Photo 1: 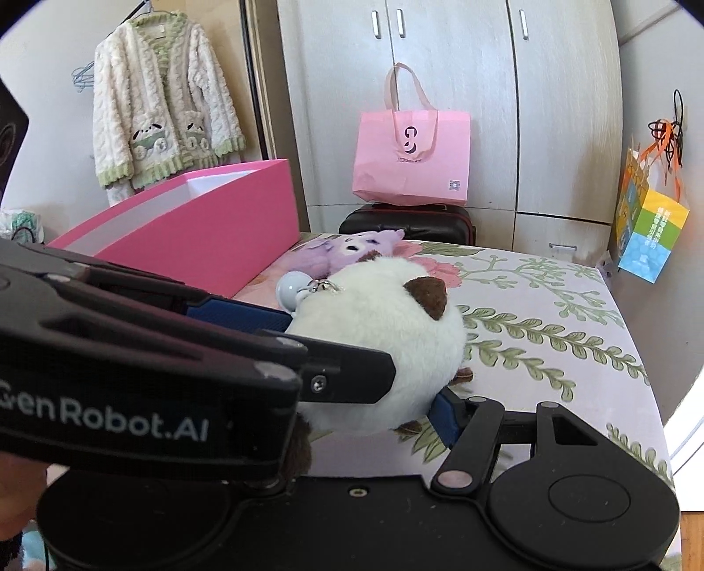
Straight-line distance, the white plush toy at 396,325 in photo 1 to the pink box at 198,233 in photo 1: 22.4 cm.
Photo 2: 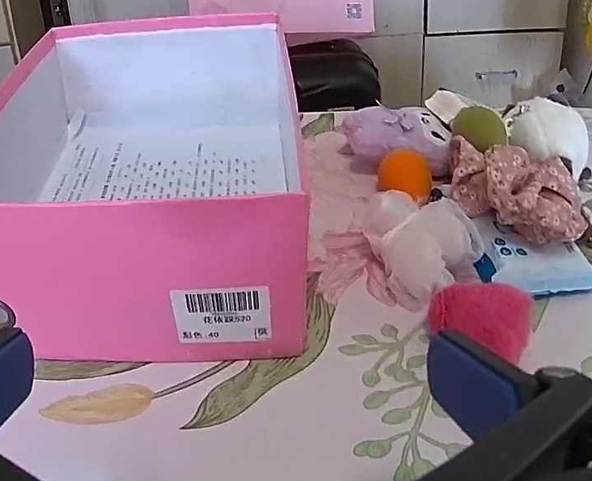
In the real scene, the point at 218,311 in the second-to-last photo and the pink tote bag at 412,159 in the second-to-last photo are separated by 80.1 cm, point to point.
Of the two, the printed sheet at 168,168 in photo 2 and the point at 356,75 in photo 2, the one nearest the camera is the printed sheet at 168,168 in photo 2.
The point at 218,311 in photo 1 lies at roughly 12.8 cm from the camera.
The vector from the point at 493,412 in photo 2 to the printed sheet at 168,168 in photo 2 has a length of 43.0 cm.
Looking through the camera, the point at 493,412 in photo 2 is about 10.9 cm away.
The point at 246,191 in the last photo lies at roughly 47.6 cm from the camera.
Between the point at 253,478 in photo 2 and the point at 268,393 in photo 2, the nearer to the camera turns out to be the point at 253,478 in photo 2.
